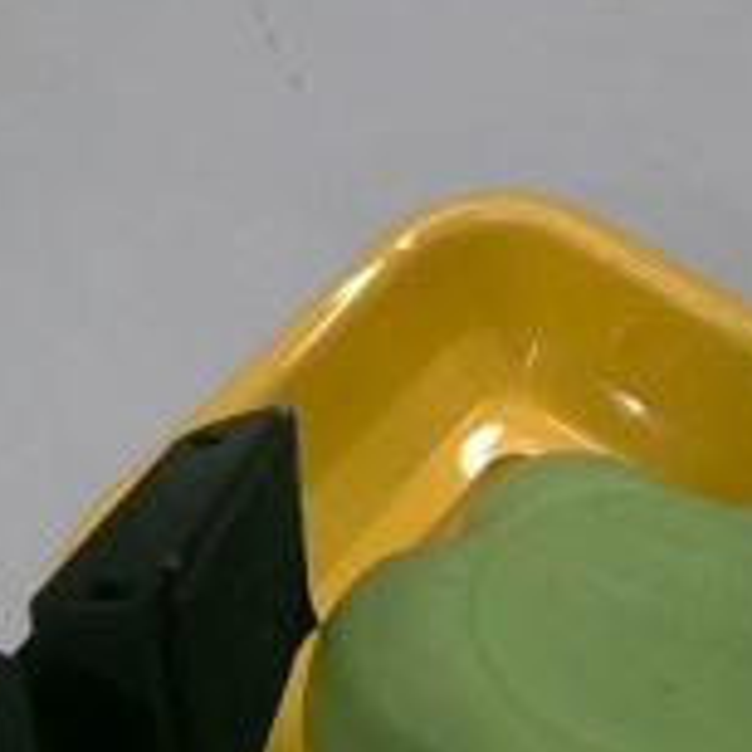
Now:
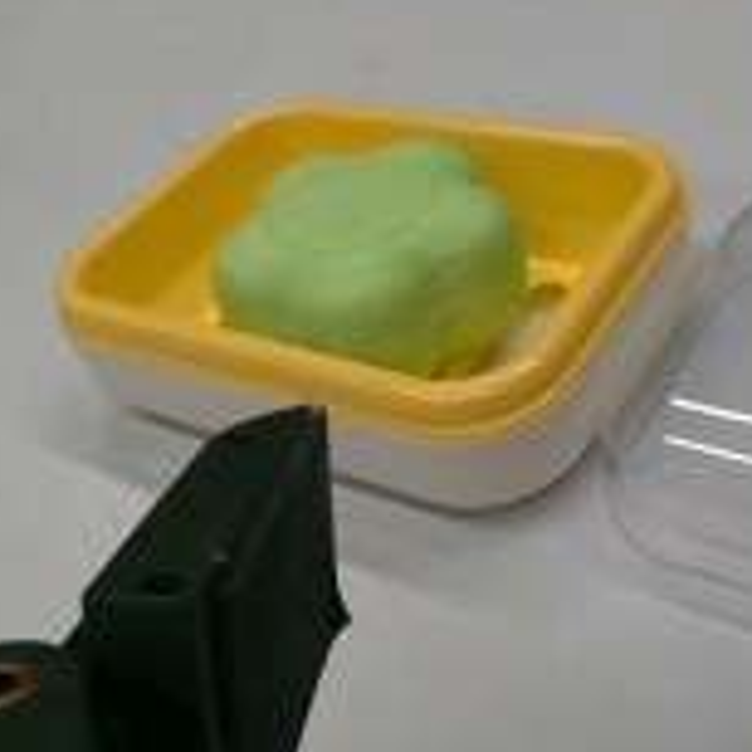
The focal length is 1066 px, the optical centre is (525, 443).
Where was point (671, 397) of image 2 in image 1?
out of view
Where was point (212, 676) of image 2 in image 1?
on the gripper
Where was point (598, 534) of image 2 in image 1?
out of view
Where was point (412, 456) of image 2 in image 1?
out of view
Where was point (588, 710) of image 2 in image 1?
out of view
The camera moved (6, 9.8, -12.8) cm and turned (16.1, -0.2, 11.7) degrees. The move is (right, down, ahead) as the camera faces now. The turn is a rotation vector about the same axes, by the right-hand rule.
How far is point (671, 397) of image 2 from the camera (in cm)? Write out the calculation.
Match in image 1: out of view, so can't triangulate
Estimated depth: about 22.7 cm
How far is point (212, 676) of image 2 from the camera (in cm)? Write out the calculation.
Match in image 1: it moves with the camera, so can't triangulate
Estimated depth: about 7.1 cm
